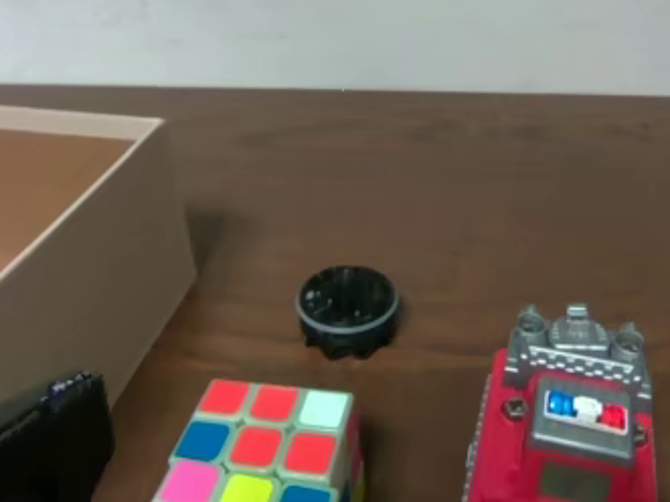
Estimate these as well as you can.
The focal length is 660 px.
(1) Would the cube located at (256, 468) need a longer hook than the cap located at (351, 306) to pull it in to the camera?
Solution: No.
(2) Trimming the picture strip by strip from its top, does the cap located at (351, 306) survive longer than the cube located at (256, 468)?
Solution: No.
